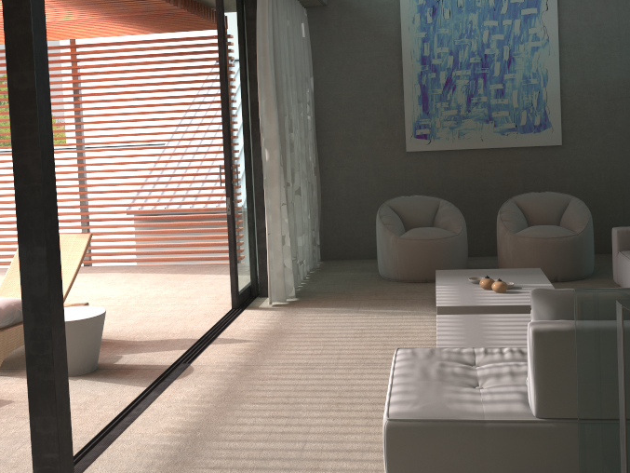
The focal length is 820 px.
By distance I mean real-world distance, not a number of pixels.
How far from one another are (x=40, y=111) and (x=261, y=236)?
4.49 meters

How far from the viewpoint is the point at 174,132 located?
9809mm

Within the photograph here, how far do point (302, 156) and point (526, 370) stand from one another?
508cm

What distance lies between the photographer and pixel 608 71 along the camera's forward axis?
8953mm

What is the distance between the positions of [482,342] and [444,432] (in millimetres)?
1649

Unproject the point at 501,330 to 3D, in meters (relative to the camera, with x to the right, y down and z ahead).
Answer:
(1.16, 0.58, 5.22)

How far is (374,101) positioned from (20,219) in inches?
256

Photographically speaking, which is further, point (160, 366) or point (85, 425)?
point (160, 366)

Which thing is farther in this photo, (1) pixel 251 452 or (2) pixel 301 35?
(2) pixel 301 35

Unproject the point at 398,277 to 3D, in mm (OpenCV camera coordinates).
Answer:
(824, 393, 8160)

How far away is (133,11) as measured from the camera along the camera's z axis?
7745 mm

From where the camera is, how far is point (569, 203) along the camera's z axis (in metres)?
8.33

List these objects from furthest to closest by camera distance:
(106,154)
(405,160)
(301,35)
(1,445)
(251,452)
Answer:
(106,154), (405,160), (301,35), (1,445), (251,452)

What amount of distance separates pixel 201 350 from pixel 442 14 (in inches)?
198

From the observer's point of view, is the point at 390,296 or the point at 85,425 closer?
the point at 85,425

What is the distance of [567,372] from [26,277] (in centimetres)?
219

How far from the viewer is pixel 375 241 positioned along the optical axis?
31.4 feet

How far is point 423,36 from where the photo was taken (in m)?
9.15

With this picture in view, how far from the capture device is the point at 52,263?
336cm

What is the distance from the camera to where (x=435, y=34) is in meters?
9.13

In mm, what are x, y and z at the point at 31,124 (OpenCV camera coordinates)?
(-1131, -446, 3243)

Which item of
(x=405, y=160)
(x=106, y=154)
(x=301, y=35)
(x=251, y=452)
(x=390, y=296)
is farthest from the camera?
(x=106, y=154)

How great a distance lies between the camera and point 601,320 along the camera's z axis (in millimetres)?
2850
